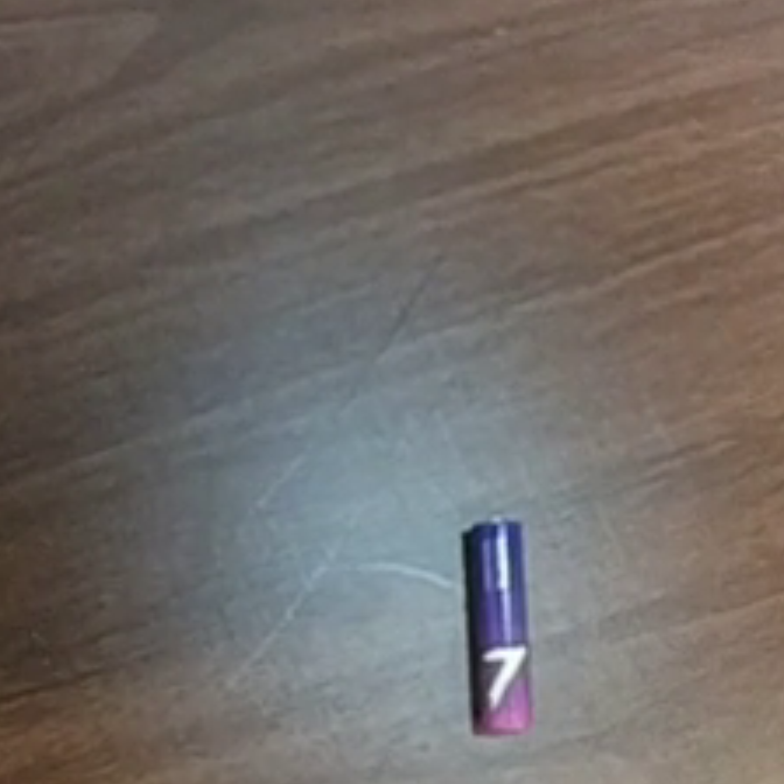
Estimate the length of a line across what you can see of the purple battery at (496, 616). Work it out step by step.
Real size ≈ 4.3 cm
Endpoints: (492, 522), (503, 732)
Size in pixels = sqrt((503 - 492)^2 + (732 - 522)^2) = 210 px
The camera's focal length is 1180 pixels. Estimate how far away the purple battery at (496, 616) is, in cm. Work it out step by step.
Distance = focal length * real size / size in pixels = 1180 * 4.3 / 210 = 24.2 cm
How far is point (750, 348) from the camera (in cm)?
27.3
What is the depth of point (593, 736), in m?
0.232
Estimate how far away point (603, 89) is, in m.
0.291
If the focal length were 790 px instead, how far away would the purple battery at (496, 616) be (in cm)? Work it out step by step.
Distance = focal length * real size / size in pixels = 790 * 4.3 / 210 = 16.2 cm
